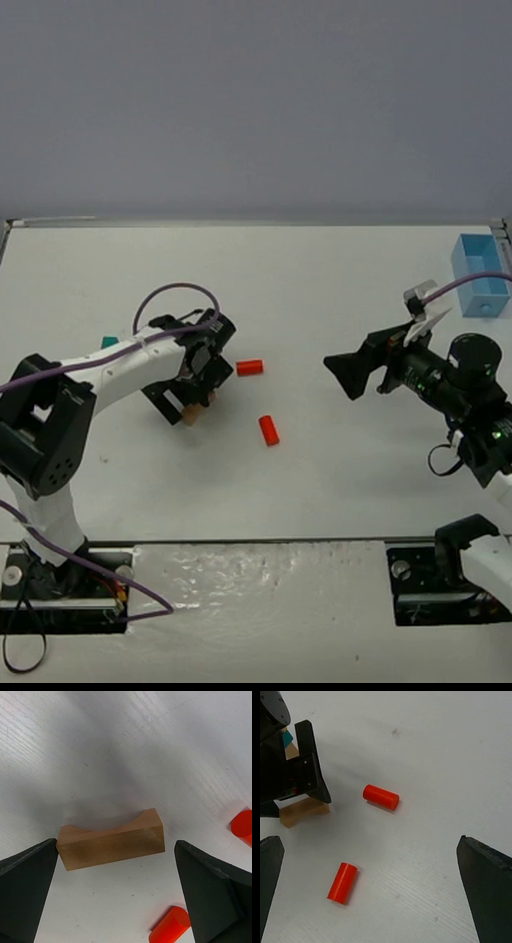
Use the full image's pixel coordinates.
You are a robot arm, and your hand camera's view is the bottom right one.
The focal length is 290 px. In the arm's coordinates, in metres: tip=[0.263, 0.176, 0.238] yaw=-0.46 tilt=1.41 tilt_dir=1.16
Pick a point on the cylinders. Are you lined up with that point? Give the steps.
Cylinders: at (343, 883)
Spot straight below the gripper: (424, 921)
Error right in the image: about -0.096 m
Error up in the image: about 0.046 m
Image right, in the arm's axes = (cos(yaw), sin(yaw)) = (cos(-0.46), sin(-0.46)) = (0.896, -0.444)
Image up, in the arm's axes = (-sin(yaw), cos(yaw)) = (0.444, 0.896)
Move = error right * image right + error up * image up = -0.096 * (0.896, -0.444) + 0.046 * (0.444, 0.896) = (-0.066, 0.084) m
Target = tip + move = (0.263, 0.176) + (-0.066, 0.084) = (0.197, 0.260) m
Distance to move = sqrt((-0.066)^2 + 0.084^2) = 0.107 m
Lined up (within 0.02 m)? 0.107 >= 0.02, so no
